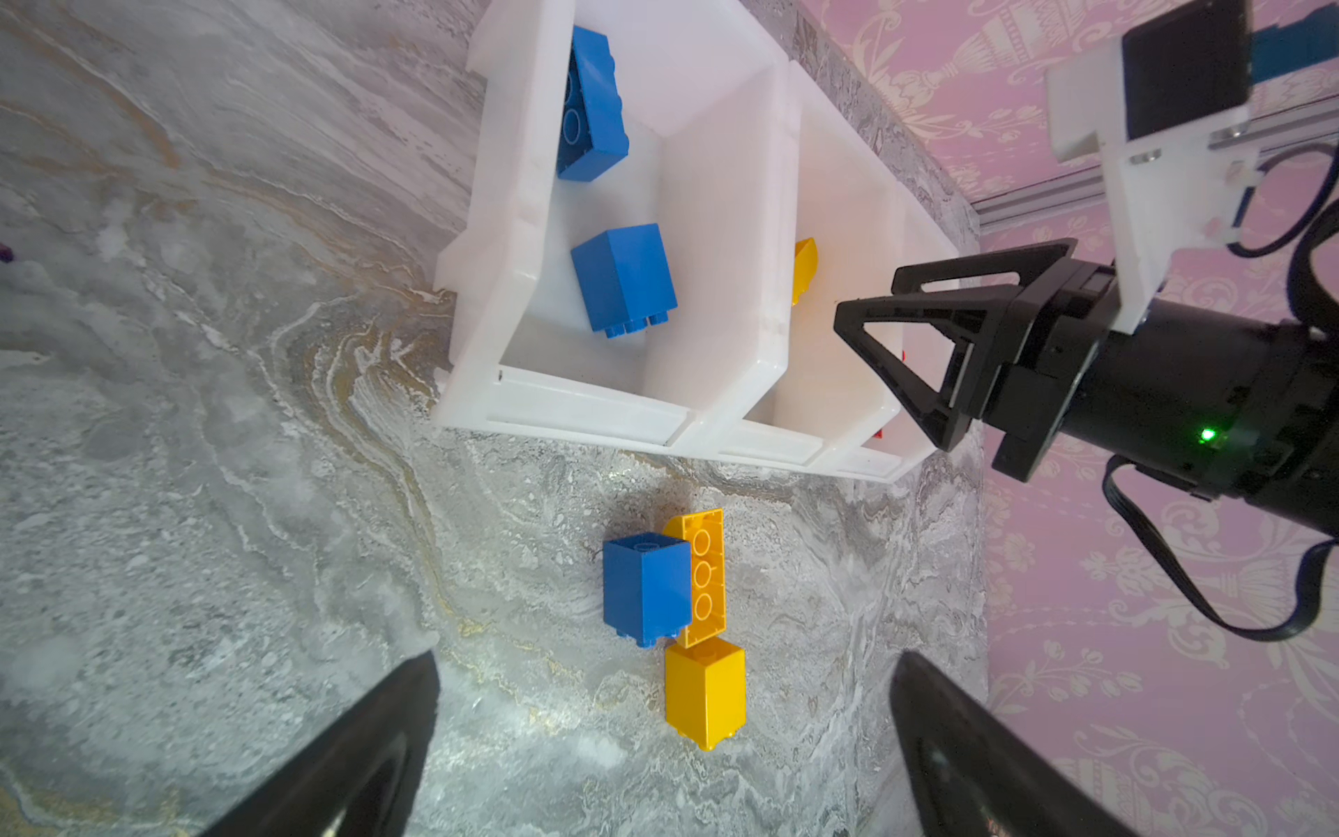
Taking the top-left corner as the origin, which would have the maximum y pixel coordinate, the blue brick at pixel [593, 144] or the blue lego at pixel [648, 612]? Answer: the blue lego
Suppose the image is a map with north at the top. Is the yellow lego at pixel [704, 669] north of the blue brick at pixel [593, 144]? Answer: no
